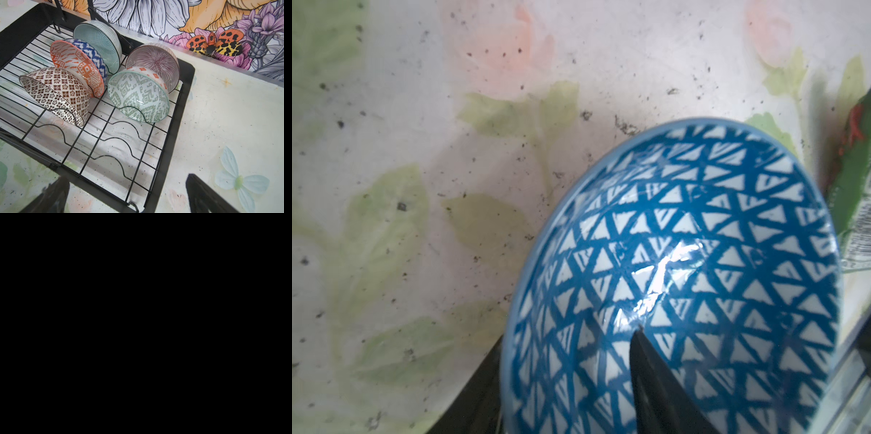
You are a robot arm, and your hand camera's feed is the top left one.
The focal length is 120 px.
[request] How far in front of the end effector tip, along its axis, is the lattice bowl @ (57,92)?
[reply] It's 92mm.
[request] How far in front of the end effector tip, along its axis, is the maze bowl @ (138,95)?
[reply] It's 192mm.
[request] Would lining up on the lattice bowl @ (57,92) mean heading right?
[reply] No
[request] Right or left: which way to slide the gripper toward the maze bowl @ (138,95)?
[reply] Confirmed: right.
